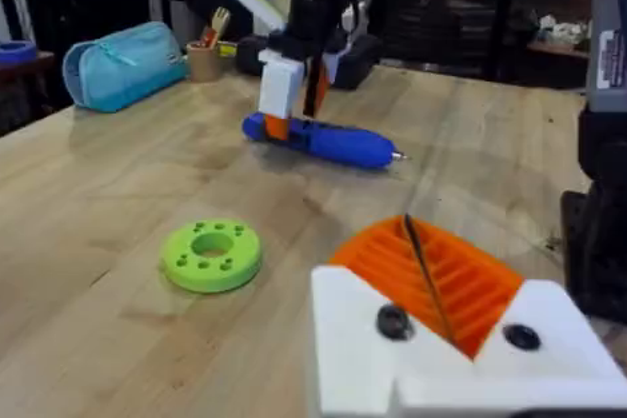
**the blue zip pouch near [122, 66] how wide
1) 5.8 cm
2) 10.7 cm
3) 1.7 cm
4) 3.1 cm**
2

